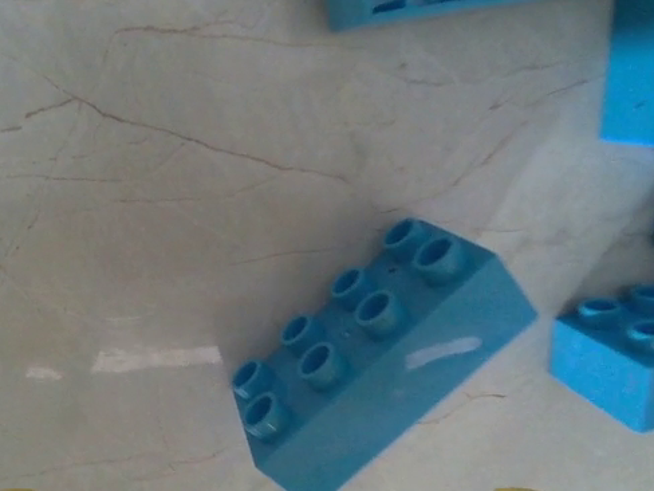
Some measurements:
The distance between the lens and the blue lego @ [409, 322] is 103 mm.
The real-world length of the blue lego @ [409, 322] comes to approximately 62 mm.
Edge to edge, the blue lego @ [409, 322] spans 34 mm.
